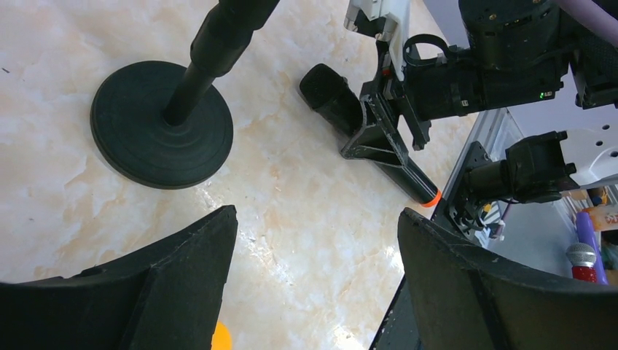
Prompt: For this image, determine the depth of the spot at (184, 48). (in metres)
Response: Approx. 0.295 metres.

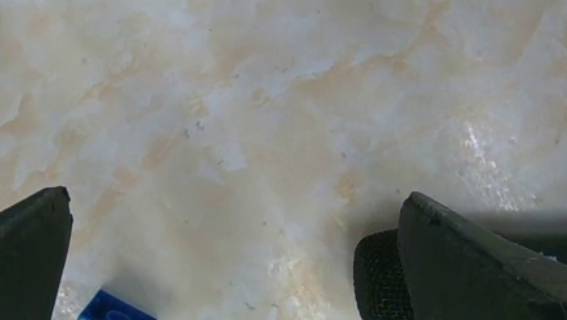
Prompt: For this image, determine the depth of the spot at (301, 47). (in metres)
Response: Approx. 0.258 metres.

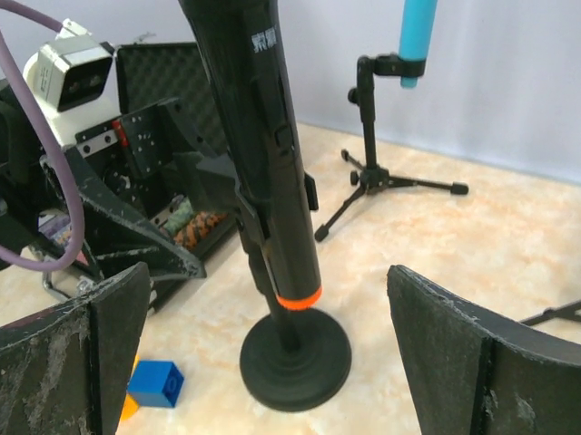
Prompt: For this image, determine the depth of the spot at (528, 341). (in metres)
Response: Approx. 0.080 metres.

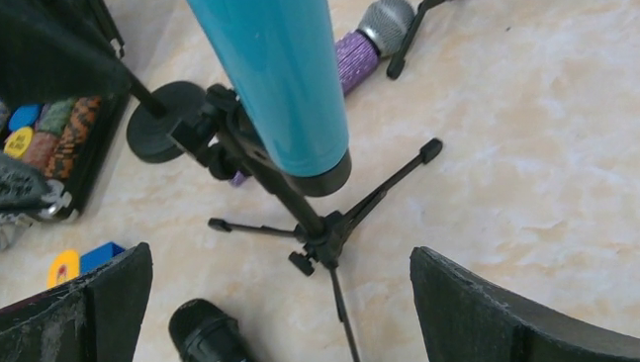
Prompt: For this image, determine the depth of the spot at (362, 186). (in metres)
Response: Approx. 0.371 metres.

